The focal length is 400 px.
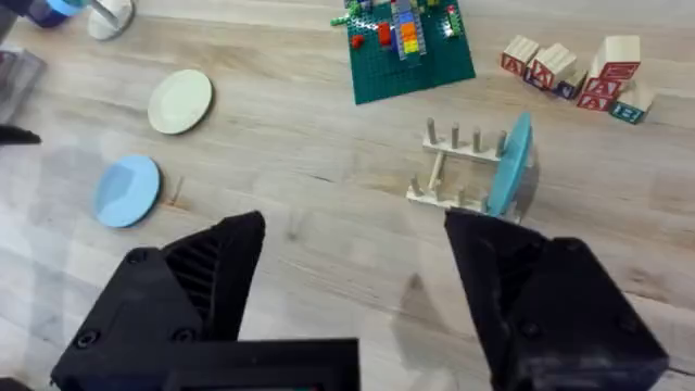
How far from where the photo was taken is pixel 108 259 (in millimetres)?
572

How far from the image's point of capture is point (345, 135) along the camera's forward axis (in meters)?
0.532

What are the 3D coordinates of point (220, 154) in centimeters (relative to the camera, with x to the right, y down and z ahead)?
(-19.0, -5.0, 57.8)

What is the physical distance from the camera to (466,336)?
413 millimetres

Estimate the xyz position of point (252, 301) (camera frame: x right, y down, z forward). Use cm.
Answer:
(-12.3, 13.9, 49.0)

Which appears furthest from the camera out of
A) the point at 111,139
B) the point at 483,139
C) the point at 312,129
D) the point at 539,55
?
the point at 111,139

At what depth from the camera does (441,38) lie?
21.14 inches

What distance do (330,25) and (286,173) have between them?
9.56 inches

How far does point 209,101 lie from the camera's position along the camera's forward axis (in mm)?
607

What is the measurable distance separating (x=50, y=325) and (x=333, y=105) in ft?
1.662

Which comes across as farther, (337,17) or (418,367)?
(337,17)

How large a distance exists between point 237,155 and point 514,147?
372 mm

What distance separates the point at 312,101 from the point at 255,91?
0.098 m

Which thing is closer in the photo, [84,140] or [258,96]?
[258,96]

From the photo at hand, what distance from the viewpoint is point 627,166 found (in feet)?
1.396

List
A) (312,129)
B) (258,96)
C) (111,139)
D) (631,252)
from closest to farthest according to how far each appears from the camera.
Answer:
(631,252) < (312,129) < (258,96) < (111,139)

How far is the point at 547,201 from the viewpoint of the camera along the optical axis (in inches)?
17.17

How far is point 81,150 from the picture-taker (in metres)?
0.658

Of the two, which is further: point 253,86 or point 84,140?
point 84,140

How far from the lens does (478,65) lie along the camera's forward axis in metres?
0.513

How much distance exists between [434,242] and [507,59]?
240 millimetres

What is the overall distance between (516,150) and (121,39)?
0.719 metres

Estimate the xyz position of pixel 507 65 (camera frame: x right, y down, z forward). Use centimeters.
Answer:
(19.3, -15.3, 49.1)
